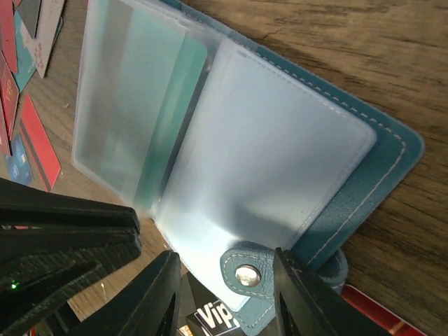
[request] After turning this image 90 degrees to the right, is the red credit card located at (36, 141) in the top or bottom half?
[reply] top
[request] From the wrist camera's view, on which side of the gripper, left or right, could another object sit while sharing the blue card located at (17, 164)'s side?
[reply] left
